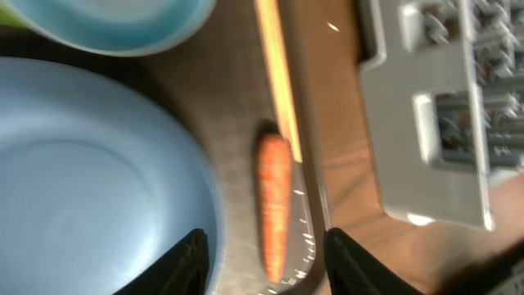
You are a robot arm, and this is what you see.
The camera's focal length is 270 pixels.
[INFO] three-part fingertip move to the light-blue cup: Left 9.7 centimetres, up 6.7 centimetres, forward 12.2 centimetres.
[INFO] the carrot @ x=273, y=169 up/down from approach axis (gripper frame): Down 3.4 centimetres.
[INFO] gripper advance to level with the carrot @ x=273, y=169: 10.8 centimetres.
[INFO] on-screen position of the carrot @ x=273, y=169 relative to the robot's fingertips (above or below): Above.
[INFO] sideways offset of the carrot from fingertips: Right 0.8 centimetres.
